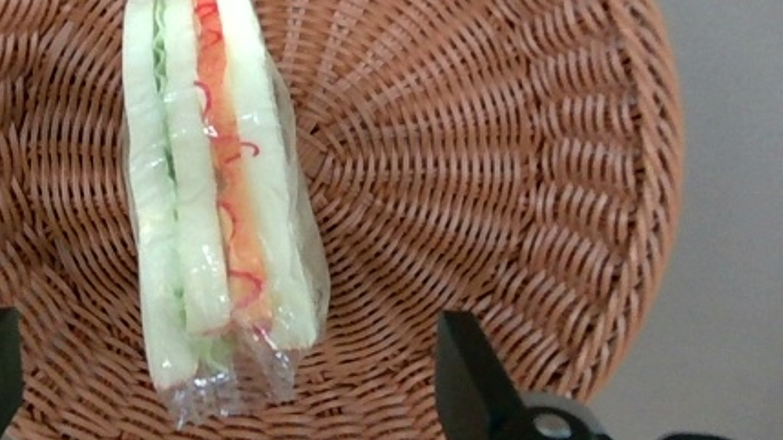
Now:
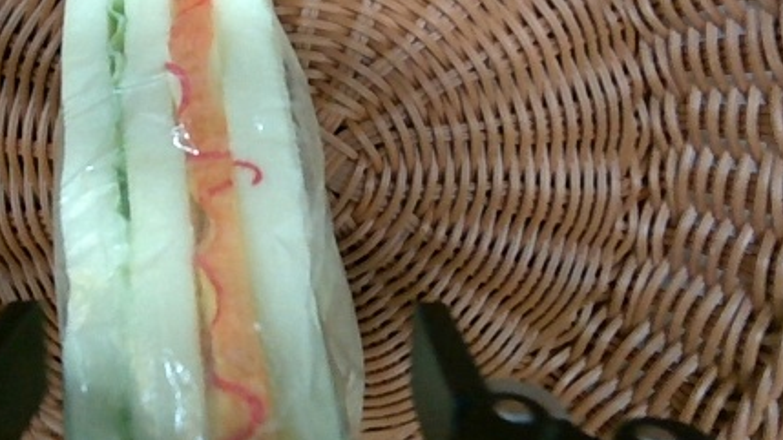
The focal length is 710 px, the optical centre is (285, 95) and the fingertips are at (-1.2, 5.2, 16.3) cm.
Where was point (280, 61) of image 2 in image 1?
[270, 80]
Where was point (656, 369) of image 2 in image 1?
[547, 302]
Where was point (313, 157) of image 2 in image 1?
[292, 142]
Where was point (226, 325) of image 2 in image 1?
[239, 237]
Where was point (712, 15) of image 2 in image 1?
[570, 44]
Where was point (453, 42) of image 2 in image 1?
[393, 67]
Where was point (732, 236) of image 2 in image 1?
[594, 201]
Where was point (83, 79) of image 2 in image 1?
[139, 93]
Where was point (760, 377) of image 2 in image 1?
[610, 297]
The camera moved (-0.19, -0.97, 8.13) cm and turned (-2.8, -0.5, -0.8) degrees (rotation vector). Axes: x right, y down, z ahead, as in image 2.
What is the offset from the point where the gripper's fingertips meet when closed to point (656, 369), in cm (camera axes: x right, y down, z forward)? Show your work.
Match in image 1: (547, 302)
Lens distortion: small
With the camera's turn undone = (547, 302) rotated by (2.8, 0.5, 0.8) degrees = (548, 269)
Parallax in x = 548 - 656 = -108 px
Pixels from centre = 548 - 285 = 263 px
Depth = (focal length · move right - pixels from centre · move ahead) / parallax = (710 · (-0.19) - 263 · 8.13) / (-108) = (-134.9 - 2138.19) / (-108) = -2273.09 / (-108) = 21.0 cm
Right of the camera = (x - centre x) · depth / focal length = (656 - 285) · 21.0 / 710 = 11.0 cm
Down from the camera = (y - centre y) · depth / focal length = (369 - 95) · 21.0 / 710 = 8.1 cm
From the fingertips = (right, down, depth) - fingertips = (11.0, 8.1, 21.0) - (-1.2, 5.2, 16.3) = (12.2, 2.9, 4.7) cm
Between the fingers? no
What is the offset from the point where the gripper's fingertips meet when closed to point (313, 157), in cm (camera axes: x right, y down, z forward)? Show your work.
Match in image 1: (292, 142)
Lens distortion: small
With the camera's turn undone = (292, 142) rotated by (2.8, 0.5, 0.8) degrees = (298, 107)
Parallax in y = 107 - 157 = -50 px
Pixels from centre = 107 - 95 = 12 px
Depth = (focal length · move down - pixels from centre · move ahead) / parallax = (710 · (-0.97) - 12 · 8.13) / (-50) = (-688.7 - 97.56) / (-50) = -786.26 / (-50) = 15.7 cm
Right of the camera = (x - centre x) · depth / focal length = (313 - 285) · 15.7 / 710 = 0.6 cm
Down from the camera = (y - centre y) · depth / focal length = (157 - 95) · 15.7 / 710 = 1.4 cm
From the fingertips = (right, down, depth) - fingertips = (0.6, 1.4, 15.7) - (-1.2, 5.2, 16.3) = (1.8, -3.8, -0.6) cm
Between the fingers? no
